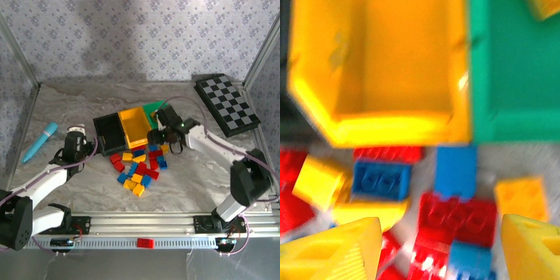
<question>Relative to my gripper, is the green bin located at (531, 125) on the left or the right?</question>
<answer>Right</answer>
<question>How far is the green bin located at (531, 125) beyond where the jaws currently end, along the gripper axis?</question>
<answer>About 8.0 cm</answer>
